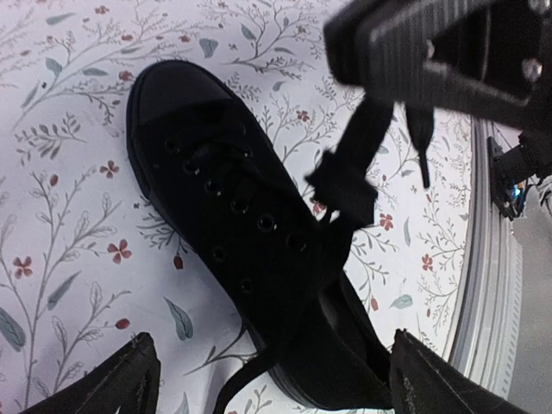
The distance between the lens and point <372, 389> is 11 centimetres.
Point <394, 311> is at a depth of 22 centimetres.
Measured from the camera, point <139, 244> is 16 centimetres away.
The distance between the lens and point <159, 193> is 15 centimetres.
Point <493, 303> appears at a camera distance of 28 centimetres.
